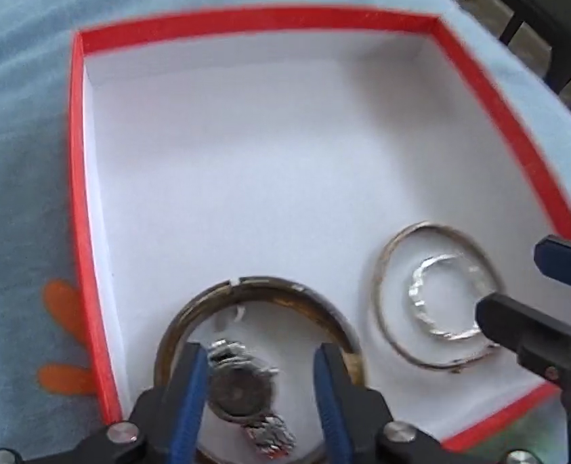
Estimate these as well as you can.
Work out how far the spot at (x=419, y=441) is from the camera's viewpoint. [cm] Tell me briefly.
Answer:
Somewhere near 7.5 cm.
Estimate the extra distance from the camera to the spot at (x=125, y=349) compared with the spot at (x=395, y=449). [cm] Answer in a sentence.
Answer:
The spot at (x=125, y=349) is 6.2 cm farther back.
The spot at (x=28, y=29) is how far from the camera in cm? Tell me briefly.
Answer:
About 20.9 cm from the camera.
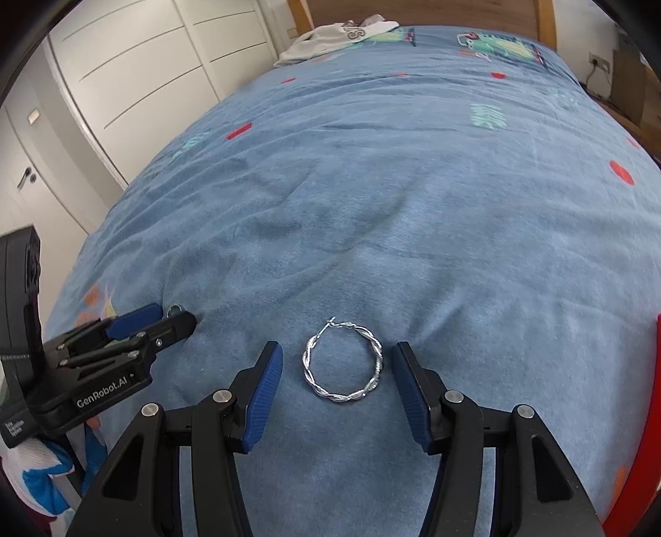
Work out how far the spot at (x=497, y=301) is from the camera's viewpoint. [cm] Tell me briefly.
Answer:
Somewhere near 10.6 cm.
The spot at (x=322, y=460) is how far from the camera in cm? Tell me briefly.
Answer:
About 9.2 cm from the camera.
